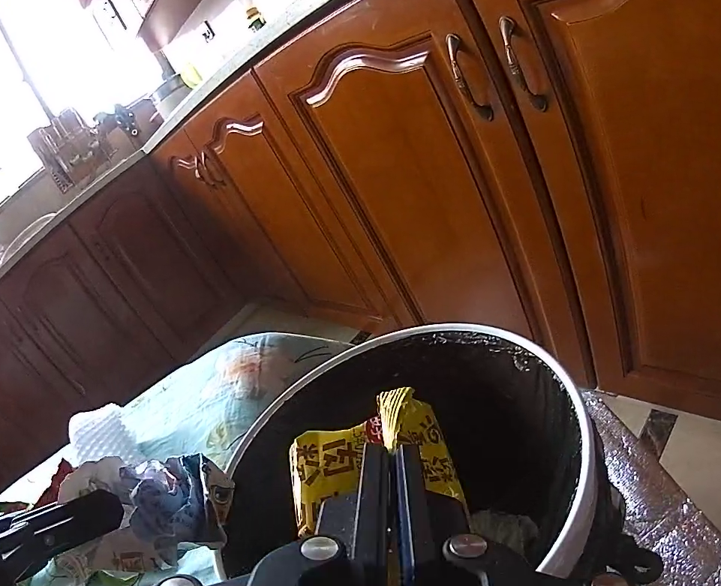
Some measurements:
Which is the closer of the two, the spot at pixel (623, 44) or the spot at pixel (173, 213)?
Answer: The spot at pixel (623, 44)
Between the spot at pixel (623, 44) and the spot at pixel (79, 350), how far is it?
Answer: Approximately 1.65 m
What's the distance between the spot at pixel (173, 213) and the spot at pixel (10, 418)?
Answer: Approximately 0.94 m
